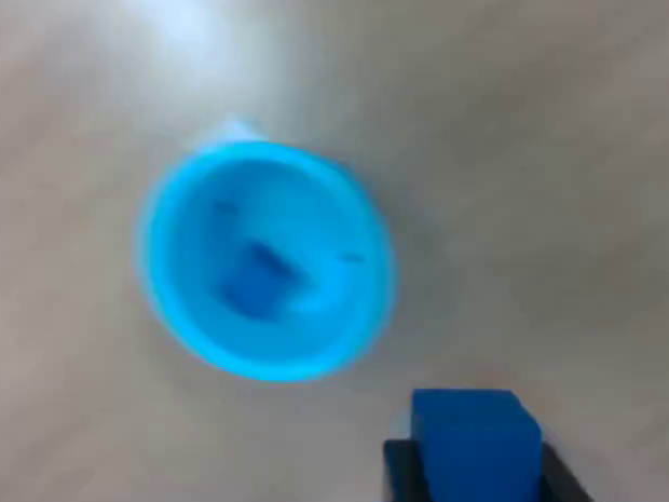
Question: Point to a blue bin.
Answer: column 267, row 273

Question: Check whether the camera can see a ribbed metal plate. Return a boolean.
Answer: False

